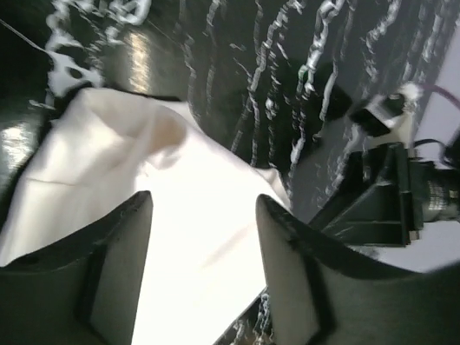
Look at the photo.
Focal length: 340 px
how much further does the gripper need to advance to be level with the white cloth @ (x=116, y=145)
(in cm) 4.7 cm.
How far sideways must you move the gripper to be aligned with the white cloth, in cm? Left 5.0 cm.
